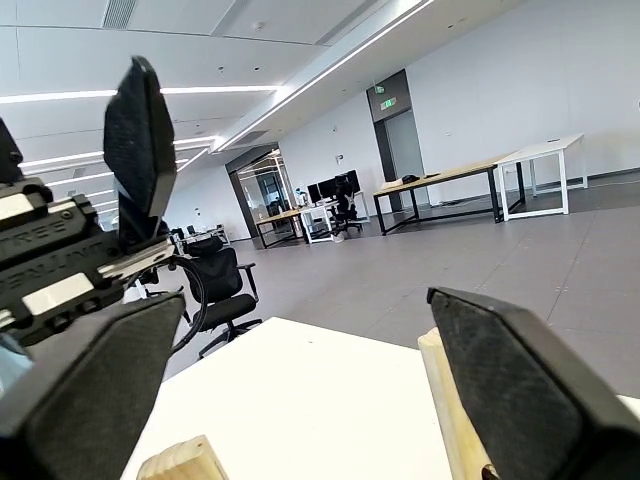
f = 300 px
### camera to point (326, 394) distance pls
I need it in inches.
21.8 inches.

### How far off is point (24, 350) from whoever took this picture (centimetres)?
14.2 centimetres.

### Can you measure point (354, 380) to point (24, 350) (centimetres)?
50.2 centimetres.

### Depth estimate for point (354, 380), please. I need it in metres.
0.564 metres.

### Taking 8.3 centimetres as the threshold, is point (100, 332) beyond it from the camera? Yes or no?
No.

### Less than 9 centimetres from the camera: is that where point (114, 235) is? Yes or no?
No.

